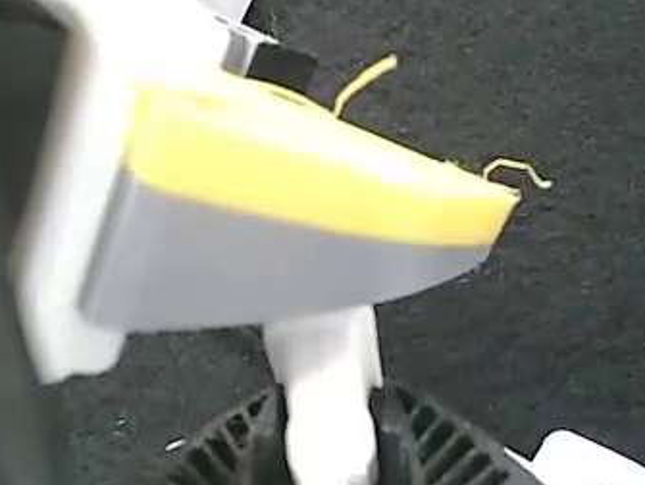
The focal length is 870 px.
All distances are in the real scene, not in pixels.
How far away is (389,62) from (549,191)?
0.06 m

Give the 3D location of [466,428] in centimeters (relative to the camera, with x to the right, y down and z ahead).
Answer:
(1.9, 2.5, 11.6)

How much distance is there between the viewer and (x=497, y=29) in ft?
0.85

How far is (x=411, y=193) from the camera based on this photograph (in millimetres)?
105

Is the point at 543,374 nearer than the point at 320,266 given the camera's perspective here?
No

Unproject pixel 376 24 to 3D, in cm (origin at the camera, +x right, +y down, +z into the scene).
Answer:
(1.6, -6.5, 26.4)

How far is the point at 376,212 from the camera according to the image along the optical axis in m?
0.10

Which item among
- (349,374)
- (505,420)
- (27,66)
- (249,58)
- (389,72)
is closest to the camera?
(27,66)

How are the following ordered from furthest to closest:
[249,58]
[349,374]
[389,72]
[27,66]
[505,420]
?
1. [389,72]
2. [505,420]
3. [249,58]
4. [349,374]
5. [27,66]

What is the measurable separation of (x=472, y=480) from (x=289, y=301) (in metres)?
0.03

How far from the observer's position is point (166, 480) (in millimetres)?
105

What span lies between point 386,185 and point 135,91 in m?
0.03

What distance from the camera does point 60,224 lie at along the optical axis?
0.09m

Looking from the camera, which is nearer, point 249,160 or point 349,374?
point 249,160

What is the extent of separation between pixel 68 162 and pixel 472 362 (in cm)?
13.7

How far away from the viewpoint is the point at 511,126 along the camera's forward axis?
0.24 metres

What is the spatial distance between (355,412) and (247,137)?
4.5 centimetres

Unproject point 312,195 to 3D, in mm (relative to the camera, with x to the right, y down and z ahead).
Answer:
(-1, -5, 98)

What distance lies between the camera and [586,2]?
0.27 meters

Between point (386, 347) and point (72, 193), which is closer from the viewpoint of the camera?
point (72, 193)

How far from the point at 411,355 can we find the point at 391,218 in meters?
0.11

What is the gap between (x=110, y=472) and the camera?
19.7 centimetres

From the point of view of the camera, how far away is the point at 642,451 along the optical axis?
0.19 metres
